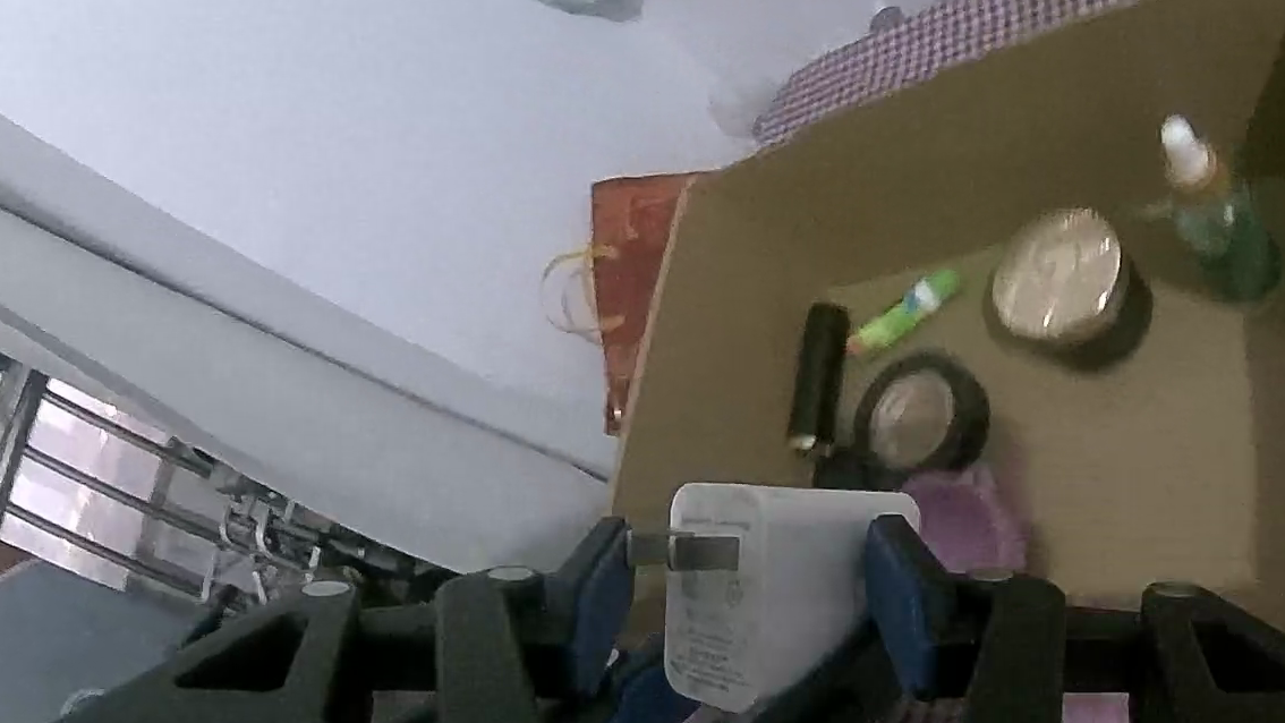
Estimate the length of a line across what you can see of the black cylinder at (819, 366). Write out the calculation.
True span ≈ 7.9 cm
Edge pixels: (808, 458), (828, 302)
Span in the image = √((828 − 808)² + (458 − 302)²) = 157 px
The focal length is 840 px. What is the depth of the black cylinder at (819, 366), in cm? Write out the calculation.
Distance from the camera = focal length × true span / span in the image = 840 × 7.9 / 157 = 42.3 cm
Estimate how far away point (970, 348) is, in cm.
36.9
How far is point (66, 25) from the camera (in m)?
0.603
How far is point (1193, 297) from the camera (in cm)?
29.6
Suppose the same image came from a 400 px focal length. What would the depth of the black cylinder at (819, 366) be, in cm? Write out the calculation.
Distance from the camera = focal length × true span / span in the image = 400 × 7.9 / 157 = 20.1 cm
